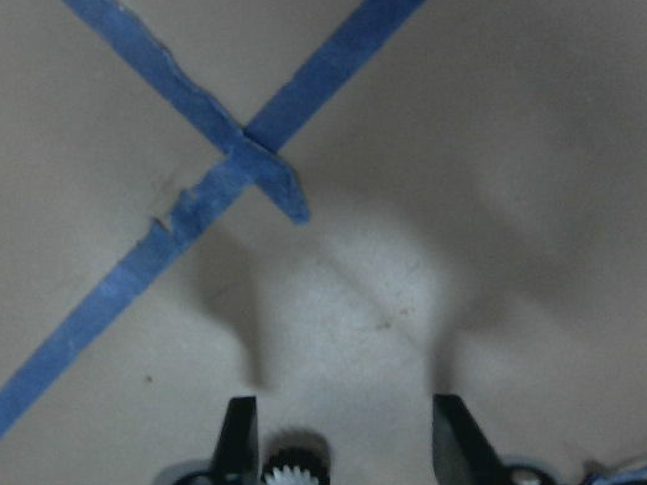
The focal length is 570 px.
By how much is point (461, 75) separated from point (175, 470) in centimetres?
14.3

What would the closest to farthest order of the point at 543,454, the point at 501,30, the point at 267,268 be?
the point at 501,30 < the point at 267,268 < the point at 543,454

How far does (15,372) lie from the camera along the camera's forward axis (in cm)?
16.8

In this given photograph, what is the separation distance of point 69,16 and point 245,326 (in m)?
0.090

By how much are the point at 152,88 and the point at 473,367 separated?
0.374ft

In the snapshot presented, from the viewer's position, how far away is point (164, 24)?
5.14 inches

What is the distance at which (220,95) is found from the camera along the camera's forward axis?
0.449ft

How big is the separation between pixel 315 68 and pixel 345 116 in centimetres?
1.3

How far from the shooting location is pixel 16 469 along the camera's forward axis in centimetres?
18.2

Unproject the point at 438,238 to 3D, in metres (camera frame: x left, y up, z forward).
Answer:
(-0.030, 0.001, 0.150)

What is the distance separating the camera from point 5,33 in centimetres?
13.2

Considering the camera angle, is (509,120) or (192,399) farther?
(192,399)

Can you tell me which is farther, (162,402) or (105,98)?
(162,402)

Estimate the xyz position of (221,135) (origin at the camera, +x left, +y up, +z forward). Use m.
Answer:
(0.025, 0.027, 0.140)

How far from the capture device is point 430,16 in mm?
130

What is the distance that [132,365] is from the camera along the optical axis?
166 millimetres

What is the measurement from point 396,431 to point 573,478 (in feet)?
0.185

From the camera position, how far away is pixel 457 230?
14.9 centimetres

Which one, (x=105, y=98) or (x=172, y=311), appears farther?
(x=172, y=311)

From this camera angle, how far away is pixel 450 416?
144mm

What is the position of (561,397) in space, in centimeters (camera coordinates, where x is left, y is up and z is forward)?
(-6.8, -4.4, 16.8)

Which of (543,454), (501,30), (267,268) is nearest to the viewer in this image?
(501,30)

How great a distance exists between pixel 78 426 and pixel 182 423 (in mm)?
32
